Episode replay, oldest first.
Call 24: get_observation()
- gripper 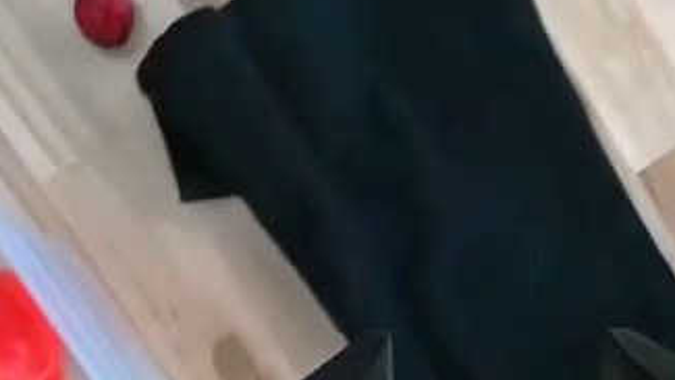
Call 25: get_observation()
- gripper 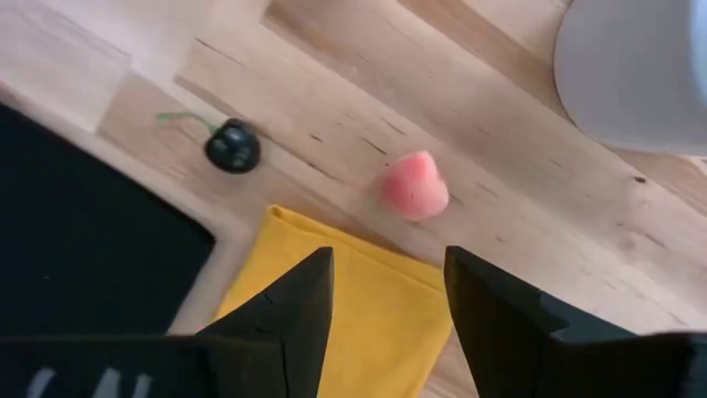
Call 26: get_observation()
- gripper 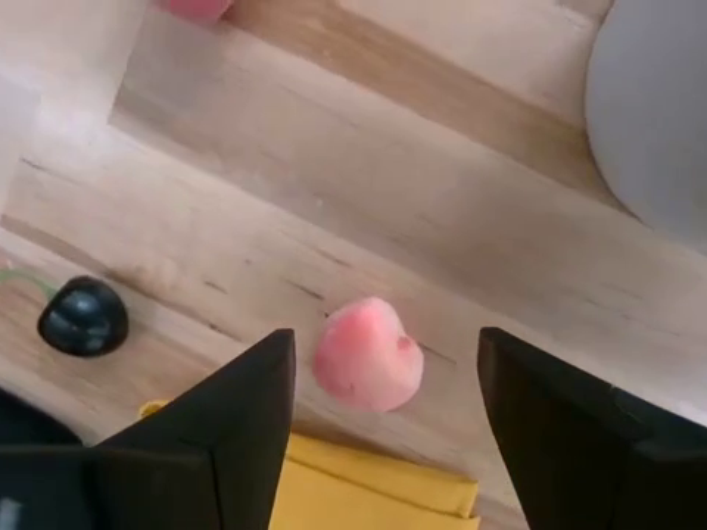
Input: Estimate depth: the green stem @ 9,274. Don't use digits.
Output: one hundred fifty-eight millimetres
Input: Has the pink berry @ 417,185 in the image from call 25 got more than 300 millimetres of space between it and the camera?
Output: no
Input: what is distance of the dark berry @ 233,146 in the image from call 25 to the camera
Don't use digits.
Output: one hundred sixty-four millimetres
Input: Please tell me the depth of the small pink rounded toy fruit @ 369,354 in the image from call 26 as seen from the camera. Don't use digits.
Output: one hundred thirty-five millimetres
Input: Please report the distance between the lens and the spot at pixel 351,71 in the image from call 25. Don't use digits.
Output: one hundred seventy-seven millimetres
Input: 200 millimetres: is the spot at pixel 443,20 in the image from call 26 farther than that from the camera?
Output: no
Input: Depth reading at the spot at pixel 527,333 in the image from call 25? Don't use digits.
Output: sixty-three millimetres
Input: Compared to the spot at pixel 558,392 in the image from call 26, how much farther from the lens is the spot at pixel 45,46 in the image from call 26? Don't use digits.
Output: seventy-two millimetres
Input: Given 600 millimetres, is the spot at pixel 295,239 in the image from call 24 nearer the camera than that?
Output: yes
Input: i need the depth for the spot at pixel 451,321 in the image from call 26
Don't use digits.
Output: one hundred fifty-four millimetres
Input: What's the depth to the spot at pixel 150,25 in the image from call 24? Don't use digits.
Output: two hundred ninety-eight millimetres
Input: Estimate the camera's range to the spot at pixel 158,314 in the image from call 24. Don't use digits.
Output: two hundred ninety-two millimetres
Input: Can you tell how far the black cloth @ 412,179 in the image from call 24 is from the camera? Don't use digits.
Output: two hundred seventy-seven millimetres
